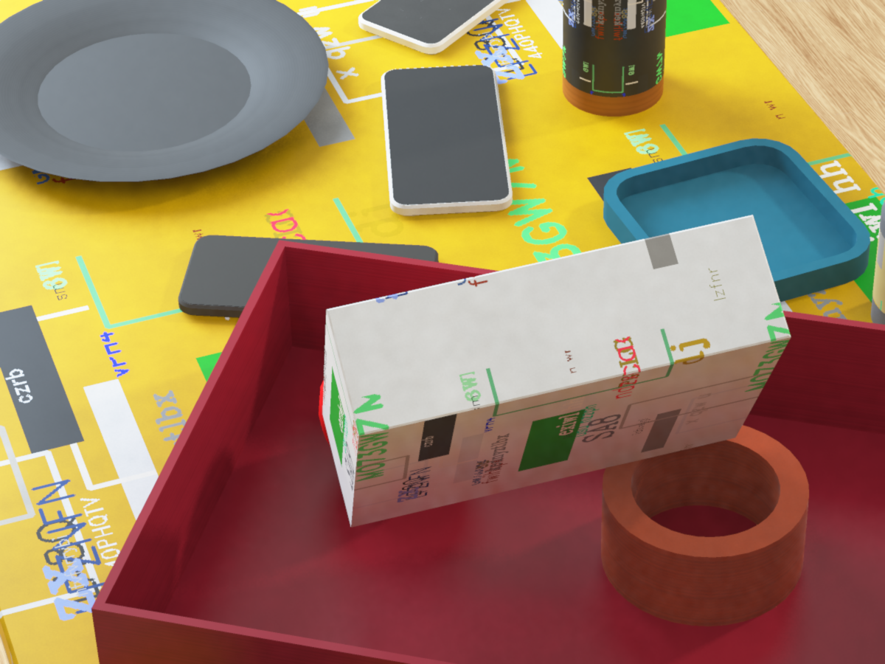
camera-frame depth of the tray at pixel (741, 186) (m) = 1.63
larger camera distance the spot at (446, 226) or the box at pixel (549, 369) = spot at (446, 226)
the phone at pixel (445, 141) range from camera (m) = 1.67
